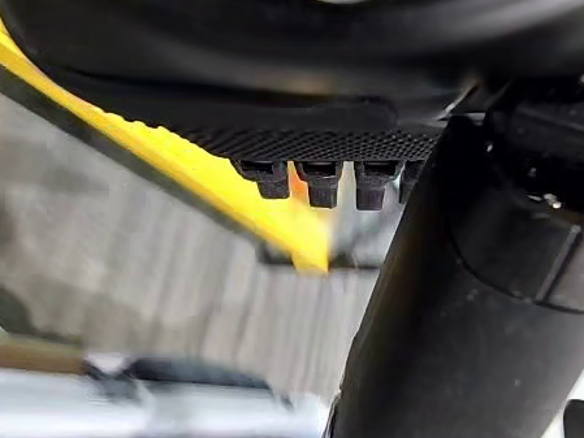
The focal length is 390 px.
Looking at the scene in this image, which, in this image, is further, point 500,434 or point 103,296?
point 103,296

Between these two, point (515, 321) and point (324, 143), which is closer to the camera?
point (515, 321)

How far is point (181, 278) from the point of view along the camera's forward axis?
2.766ft

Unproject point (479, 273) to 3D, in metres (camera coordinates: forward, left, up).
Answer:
(0.060, -0.030, -0.009)

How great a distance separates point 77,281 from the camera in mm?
687

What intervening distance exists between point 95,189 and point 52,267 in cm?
13.6

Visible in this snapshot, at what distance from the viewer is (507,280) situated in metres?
0.058

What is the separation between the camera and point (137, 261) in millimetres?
767

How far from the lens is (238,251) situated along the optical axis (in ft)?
3.181

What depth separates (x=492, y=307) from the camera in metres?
0.061

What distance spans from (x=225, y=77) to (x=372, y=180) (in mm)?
85

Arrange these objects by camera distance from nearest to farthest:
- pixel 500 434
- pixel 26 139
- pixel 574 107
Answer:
pixel 574 107, pixel 500 434, pixel 26 139

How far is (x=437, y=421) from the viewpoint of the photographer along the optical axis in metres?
0.074

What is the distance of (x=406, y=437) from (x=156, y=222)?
769 mm

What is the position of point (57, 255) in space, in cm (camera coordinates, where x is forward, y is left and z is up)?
(66.3, 34.6, -5.6)

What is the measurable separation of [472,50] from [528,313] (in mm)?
42

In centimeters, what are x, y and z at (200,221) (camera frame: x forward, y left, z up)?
(88.1, 18.8, -0.7)

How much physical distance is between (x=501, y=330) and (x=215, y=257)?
876 millimetres

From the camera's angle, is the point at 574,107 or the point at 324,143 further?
the point at 324,143

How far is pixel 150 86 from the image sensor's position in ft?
0.212

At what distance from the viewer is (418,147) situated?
8.3cm

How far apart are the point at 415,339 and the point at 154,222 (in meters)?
0.775

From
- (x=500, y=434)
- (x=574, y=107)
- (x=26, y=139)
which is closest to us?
(x=574, y=107)
